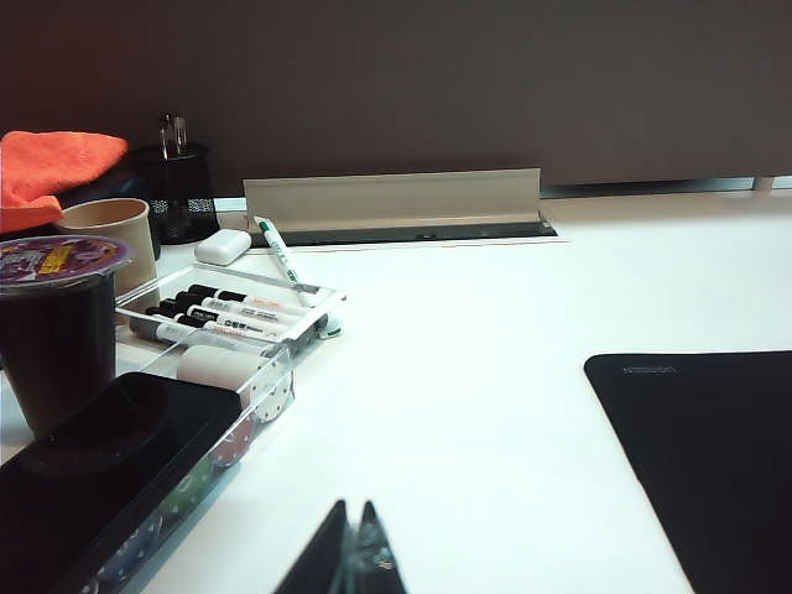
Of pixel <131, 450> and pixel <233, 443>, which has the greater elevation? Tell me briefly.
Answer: Pixel <131, 450> is higher.
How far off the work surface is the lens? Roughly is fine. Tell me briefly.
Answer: The camera is at 233 mm.
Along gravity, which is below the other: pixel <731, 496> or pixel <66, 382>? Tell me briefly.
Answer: Pixel <731, 496> is lower.
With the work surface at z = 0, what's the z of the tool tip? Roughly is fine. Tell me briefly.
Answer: The drop is 156 mm.
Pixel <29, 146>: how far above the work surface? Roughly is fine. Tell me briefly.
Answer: It's 122 mm up.
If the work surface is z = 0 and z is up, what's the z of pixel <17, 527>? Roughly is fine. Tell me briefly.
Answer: Its height is 56 mm.
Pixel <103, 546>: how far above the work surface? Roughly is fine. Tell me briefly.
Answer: It's 52 mm up.
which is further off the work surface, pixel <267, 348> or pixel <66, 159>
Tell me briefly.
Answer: Pixel <66, 159> is higher.
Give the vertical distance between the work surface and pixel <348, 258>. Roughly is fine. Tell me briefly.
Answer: Its height is 0 mm.
